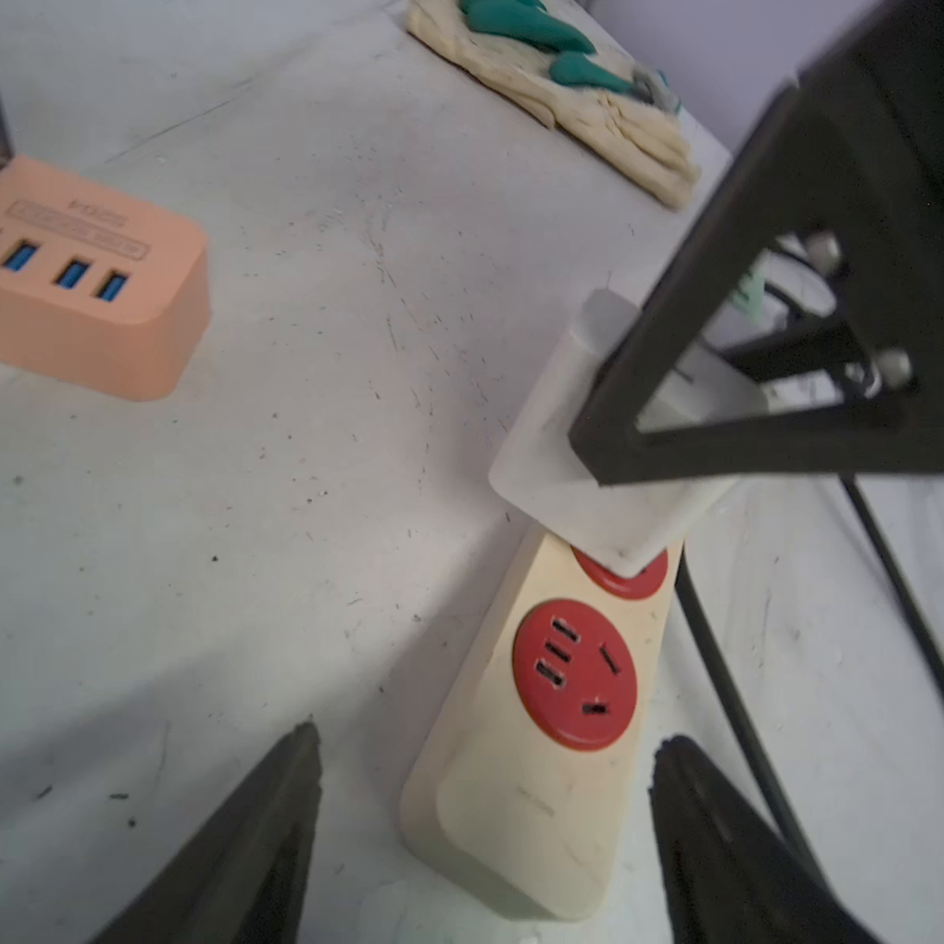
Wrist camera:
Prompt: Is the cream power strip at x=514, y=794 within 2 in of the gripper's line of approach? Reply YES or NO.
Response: YES

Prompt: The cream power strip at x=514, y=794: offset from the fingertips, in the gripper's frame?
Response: 0.2 in right; 1.1 in down; 0.5 in forward

